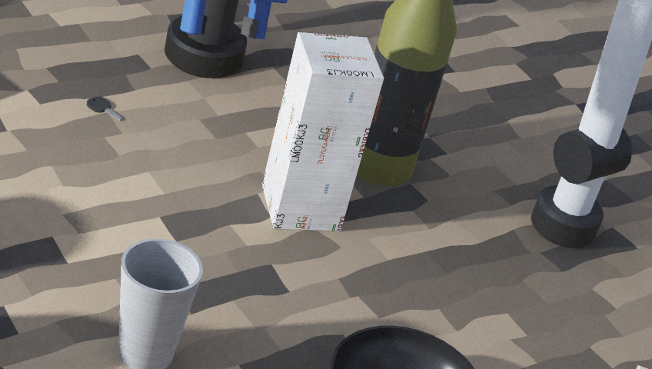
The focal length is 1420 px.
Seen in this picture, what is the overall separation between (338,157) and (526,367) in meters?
0.273

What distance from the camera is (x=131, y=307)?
47.14 inches

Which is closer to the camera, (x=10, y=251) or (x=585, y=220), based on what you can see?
(x=10, y=251)

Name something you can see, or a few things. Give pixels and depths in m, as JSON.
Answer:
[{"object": "key", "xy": [101, 106], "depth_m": 1.542}]

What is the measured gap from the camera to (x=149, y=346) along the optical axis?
1220mm

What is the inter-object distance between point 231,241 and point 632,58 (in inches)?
17.18

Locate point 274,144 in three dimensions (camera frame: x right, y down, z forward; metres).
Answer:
(-0.052, -0.041, 1.451)

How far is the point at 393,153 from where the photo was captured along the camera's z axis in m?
1.517

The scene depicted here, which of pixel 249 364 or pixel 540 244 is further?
pixel 540 244

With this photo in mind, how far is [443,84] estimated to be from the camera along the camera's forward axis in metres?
1.737

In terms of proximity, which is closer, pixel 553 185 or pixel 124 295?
pixel 124 295

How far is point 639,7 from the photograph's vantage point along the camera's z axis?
137.6cm

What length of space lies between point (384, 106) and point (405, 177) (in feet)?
0.327

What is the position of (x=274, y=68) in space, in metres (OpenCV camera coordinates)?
(-0.061, -0.138, 1.685)

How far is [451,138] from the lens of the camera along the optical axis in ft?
5.398

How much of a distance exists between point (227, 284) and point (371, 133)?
0.256 meters

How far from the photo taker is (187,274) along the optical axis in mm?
1232

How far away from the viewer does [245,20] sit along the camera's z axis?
1221mm
